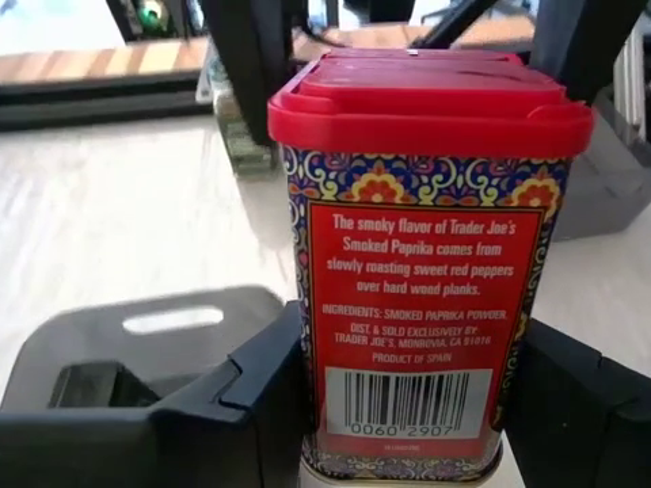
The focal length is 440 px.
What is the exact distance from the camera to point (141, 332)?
0.867ft

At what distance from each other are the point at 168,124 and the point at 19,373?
1.122 ft

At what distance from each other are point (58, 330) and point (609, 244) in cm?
40.0

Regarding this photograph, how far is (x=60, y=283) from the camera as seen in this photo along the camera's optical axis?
0.376 m

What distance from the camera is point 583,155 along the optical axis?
41.2 centimetres

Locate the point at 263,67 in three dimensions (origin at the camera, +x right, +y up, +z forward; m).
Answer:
(-0.011, 0.032, 0.080)

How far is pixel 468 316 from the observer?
0.068 m

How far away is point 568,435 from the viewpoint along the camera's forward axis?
0.064 meters

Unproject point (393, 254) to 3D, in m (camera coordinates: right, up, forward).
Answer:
(0.010, -0.001, 0.064)

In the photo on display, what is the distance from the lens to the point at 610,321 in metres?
0.308

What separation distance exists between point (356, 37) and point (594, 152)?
33.0cm

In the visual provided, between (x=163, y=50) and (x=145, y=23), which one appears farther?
(x=145, y=23)

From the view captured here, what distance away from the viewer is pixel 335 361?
7.5 centimetres

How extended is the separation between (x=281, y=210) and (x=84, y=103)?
0.295 meters

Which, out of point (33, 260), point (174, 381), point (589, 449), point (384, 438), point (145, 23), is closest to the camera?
point (589, 449)

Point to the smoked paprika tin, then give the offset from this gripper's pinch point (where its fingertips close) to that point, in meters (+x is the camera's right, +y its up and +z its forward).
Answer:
(414, 273), offset (-0.004, 0.016, -0.043)

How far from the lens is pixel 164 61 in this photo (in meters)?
0.573

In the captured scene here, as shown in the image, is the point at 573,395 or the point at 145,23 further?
the point at 145,23
